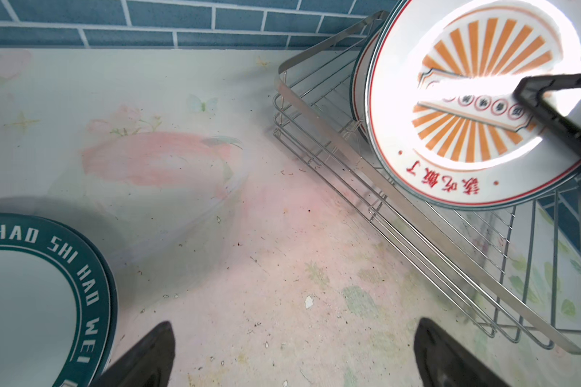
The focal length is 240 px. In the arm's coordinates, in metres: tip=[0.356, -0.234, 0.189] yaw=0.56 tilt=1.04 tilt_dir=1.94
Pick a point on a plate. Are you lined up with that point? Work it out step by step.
Plate: at (500, 17)
Where the gripper would land if it went straight down: (234, 342)
Gap right in the image ≈ 0.131 m
Gap up in the image ≈ 0.174 m
Image right, in the arm's axes = (cos(yaw), sin(yaw)) = (cos(0.56), sin(0.56)) = (0.847, 0.531)
Image up, in the arm's axes = (-sin(yaw), cos(yaw)) = (-0.531, 0.847)
Move = gap right × image right + gap up × image up = 0.131 × (0.847, 0.531) + 0.174 × (-0.531, 0.847) = (0.019, 0.217) m
New position = tip + move = (0.356, -0.234) + (0.019, 0.217) = (0.375, -0.017) m
Length of the move = √(0.019² + 0.217²) = 0.218 m
Lined up (within 0.02 m)? 0.218 ≥ 0.02, so no
